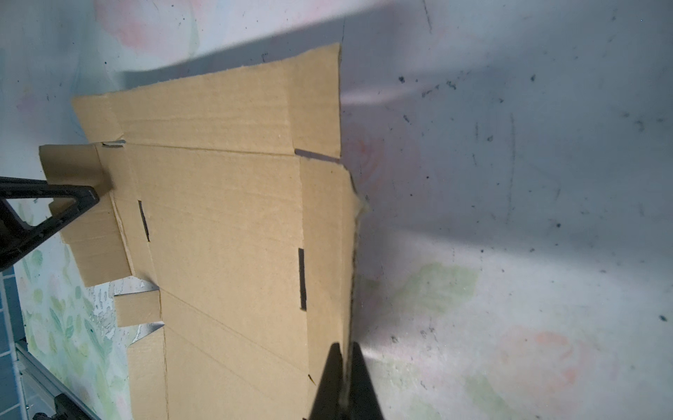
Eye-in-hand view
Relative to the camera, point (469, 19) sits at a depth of 11.9 centimeters.
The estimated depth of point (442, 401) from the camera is 14.9 centimeters.
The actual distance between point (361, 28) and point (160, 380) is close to 37.0 centimeters.
